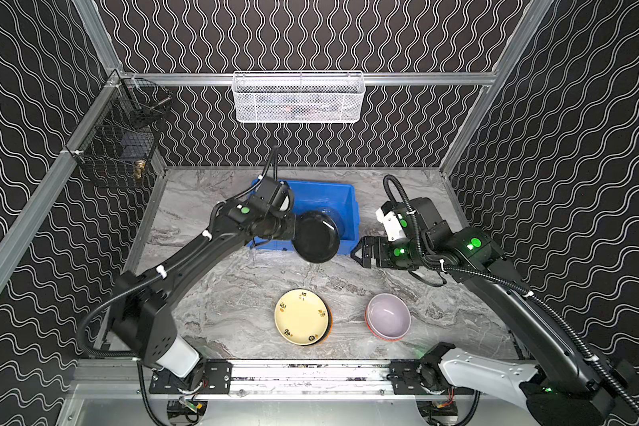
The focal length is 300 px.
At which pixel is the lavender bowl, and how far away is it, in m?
(387, 316), 0.831 m
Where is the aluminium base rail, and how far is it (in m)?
(225, 379), 0.750 m
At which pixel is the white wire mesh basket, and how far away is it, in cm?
(296, 97), 61.6 cm
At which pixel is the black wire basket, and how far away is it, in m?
(118, 149), 0.952 m
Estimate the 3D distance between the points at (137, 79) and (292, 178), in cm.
62.4
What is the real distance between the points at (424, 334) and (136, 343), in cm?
73.5
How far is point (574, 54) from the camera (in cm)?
69.6
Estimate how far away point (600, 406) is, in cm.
36.1
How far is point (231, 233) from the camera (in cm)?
53.2
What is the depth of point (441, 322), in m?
0.846
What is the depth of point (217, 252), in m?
0.517
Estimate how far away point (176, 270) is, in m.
0.465
